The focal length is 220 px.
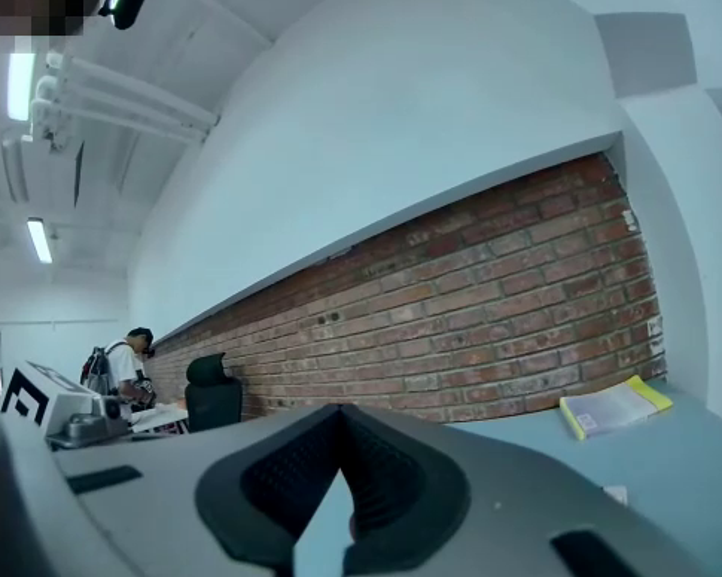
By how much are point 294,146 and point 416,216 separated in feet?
1.989

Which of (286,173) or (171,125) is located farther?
(171,125)

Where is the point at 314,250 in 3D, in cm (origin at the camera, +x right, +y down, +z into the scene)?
(-15.8, -13.2, 76.2)

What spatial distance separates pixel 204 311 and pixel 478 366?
142.1cm

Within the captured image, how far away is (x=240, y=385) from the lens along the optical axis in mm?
1006

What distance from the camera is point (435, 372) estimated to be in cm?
68.4

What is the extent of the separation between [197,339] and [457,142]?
203.7cm

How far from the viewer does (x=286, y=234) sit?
83.3 cm

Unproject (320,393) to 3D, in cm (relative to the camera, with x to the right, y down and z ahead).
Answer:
(-17.0, 45.1, 90.0)

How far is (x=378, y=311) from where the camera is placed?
31.08 inches

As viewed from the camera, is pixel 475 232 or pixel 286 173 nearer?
pixel 475 232

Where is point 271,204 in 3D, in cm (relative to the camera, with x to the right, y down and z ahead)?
(-37.5, -36.1, 88.5)

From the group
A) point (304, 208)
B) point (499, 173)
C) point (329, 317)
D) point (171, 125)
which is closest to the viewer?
point (499, 173)

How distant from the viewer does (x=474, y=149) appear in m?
0.516

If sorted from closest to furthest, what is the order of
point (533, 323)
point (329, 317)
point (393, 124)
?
point (533, 323) → point (393, 124) → point (329, 317)

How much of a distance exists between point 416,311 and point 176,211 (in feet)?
6.820

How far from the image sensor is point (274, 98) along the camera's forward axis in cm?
93.8

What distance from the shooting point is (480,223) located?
0.637 metres

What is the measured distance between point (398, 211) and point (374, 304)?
0.330 metres

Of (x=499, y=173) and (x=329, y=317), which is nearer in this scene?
(x=499, y=173)

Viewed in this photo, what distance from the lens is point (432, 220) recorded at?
2.324 ft

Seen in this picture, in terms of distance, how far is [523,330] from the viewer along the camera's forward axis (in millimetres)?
568

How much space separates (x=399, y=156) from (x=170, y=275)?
77.51 inches
